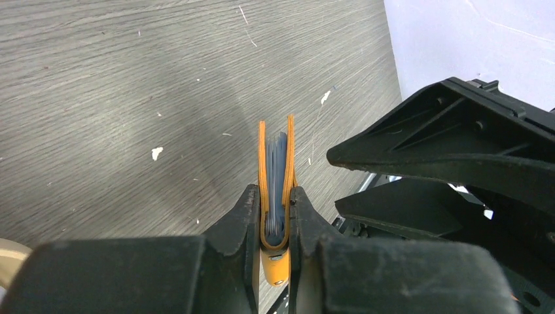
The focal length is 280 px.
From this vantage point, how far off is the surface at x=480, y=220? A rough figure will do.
I'd say 16 cm.
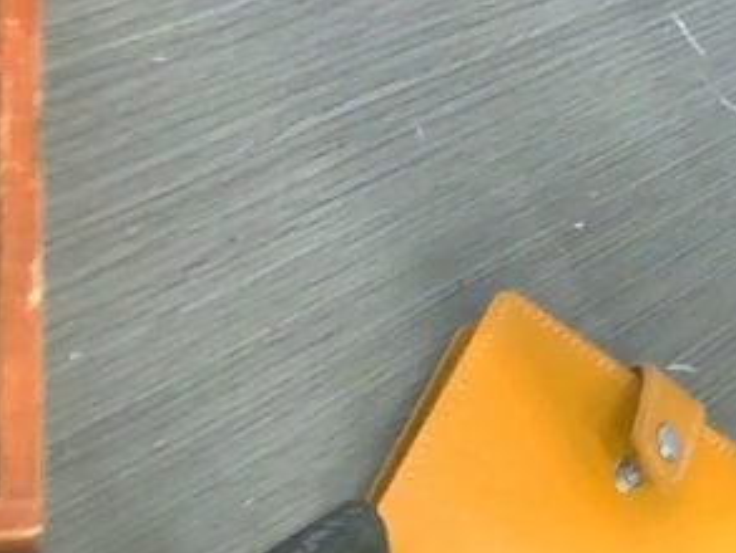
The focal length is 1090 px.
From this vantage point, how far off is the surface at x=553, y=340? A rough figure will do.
I'd say 27 cm.
